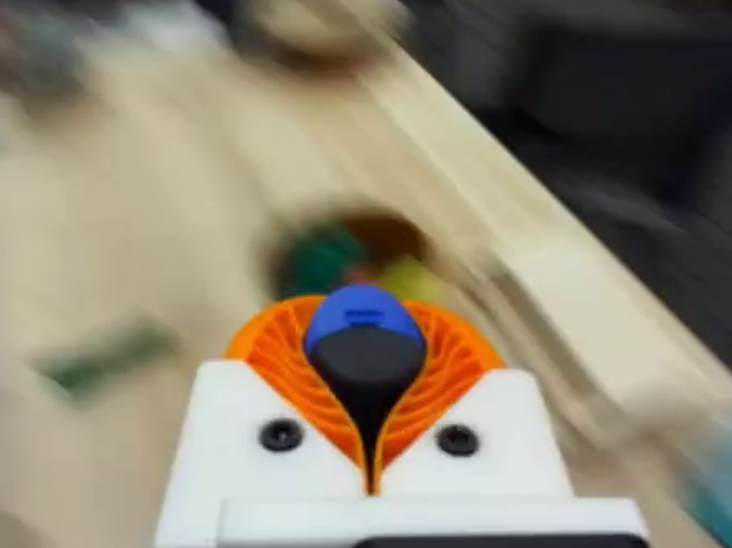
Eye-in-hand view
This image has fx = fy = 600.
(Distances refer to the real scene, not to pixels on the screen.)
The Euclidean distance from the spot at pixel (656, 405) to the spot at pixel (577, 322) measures eighty-four millimetres.
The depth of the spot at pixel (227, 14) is eight hundred forty-two millimetres.
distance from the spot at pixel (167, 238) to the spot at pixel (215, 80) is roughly two hundred ninety-eight millimetres
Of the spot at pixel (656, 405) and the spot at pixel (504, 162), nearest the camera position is the spot at pixel (656, 405).
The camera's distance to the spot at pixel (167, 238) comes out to six hundred seventeen millimetres.
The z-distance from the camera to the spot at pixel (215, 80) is eight hundred eleven millimetres.
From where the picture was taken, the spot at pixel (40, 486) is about four hundred forty-eight millimetres away.
